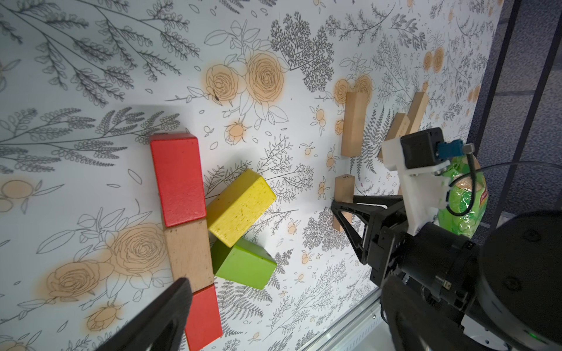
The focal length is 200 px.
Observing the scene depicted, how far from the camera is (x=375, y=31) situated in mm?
249

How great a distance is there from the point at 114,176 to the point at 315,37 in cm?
21.2

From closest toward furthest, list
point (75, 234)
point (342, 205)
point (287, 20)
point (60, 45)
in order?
point (60, 45)
point (75, 234)
point (287, 20)
point (342, 205)

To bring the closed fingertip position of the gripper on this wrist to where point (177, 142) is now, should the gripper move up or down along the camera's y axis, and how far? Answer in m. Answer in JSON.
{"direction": "up", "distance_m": 0.070}

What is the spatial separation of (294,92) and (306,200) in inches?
4.78

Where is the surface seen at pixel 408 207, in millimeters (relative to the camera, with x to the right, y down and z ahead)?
(123, 31, 196)

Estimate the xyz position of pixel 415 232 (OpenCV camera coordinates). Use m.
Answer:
(0.134, 0.055, 0.200)

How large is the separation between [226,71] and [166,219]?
0.118 meters

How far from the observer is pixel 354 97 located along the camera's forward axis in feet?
0.785

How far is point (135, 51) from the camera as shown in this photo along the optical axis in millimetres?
130

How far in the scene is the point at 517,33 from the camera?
19.76 inches

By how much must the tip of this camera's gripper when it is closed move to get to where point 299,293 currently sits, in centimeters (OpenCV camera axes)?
(2.2, 11.3, 19.3)

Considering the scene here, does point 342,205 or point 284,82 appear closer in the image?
point 284,82

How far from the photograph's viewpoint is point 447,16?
0.336 metres

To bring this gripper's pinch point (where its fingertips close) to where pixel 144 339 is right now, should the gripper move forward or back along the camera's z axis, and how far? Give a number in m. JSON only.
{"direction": "back", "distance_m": 0.026}

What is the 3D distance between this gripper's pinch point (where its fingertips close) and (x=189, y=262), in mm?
94

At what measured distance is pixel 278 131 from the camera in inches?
8.08

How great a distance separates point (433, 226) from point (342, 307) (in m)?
0.252

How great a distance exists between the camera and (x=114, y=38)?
0.403 feet

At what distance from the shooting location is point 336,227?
0.289 m

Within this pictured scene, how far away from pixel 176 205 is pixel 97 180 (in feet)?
0.177

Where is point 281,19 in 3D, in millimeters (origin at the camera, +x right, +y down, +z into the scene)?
(-2, -132, 179)

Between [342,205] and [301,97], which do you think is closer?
[301,97]

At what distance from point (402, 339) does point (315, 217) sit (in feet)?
0.626

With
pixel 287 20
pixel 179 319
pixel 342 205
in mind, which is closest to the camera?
pixel 179 319

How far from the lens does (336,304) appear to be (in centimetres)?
35.7

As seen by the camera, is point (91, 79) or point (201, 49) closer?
point (91, 79)
